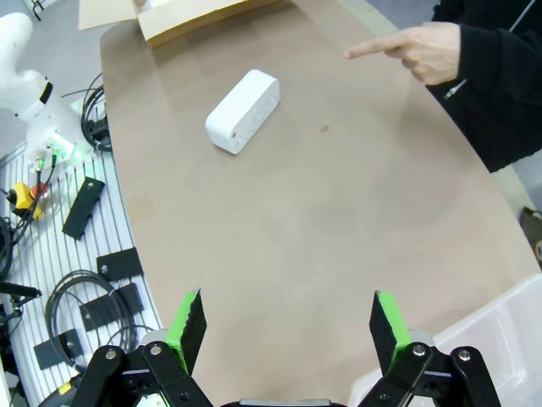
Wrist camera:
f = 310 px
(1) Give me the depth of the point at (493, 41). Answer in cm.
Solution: It's about 27.8 centimetres away.
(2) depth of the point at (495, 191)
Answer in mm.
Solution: Its depth is about 439 millimetres.
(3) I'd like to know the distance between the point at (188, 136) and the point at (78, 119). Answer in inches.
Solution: Just about 16.5 inches.
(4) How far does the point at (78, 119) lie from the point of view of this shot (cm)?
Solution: Maybe 68.0 centimetres.
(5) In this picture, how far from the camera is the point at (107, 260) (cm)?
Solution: The depth is 58.1 centimetres.
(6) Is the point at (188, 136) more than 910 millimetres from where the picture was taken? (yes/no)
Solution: No.
